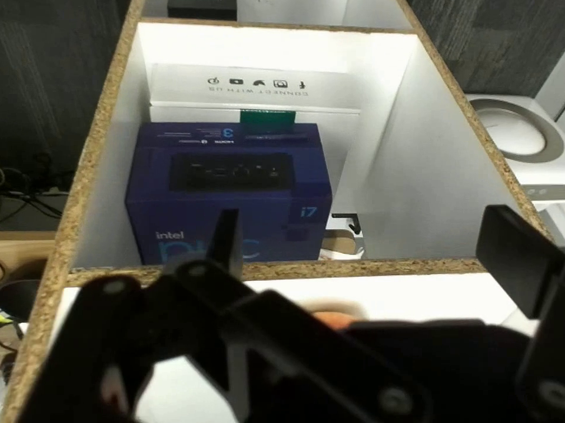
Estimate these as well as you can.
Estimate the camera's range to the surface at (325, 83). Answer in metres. 0.494 m
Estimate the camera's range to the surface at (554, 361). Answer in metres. 0.075 m
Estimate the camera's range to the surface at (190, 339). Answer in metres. 0.108 m
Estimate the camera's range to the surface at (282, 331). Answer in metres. 0.083 m
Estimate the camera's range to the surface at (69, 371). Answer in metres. 0.080 m
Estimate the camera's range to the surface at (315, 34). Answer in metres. 0.468 m
